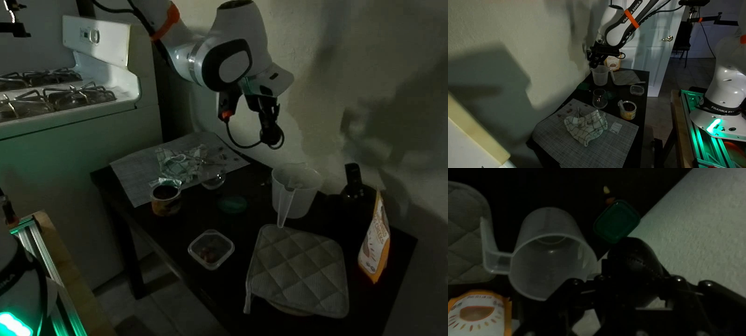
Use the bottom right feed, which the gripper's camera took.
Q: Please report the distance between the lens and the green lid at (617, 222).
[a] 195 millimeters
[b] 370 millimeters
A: b
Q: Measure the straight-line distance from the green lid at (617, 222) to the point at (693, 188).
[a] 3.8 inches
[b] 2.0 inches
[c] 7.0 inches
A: c
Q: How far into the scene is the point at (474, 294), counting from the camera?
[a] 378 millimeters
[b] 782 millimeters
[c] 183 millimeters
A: a
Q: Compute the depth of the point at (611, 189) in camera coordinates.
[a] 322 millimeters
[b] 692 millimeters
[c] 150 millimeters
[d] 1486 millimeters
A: a
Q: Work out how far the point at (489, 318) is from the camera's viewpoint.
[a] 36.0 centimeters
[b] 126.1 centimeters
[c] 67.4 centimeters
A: a
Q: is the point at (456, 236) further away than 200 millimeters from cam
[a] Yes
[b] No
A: a
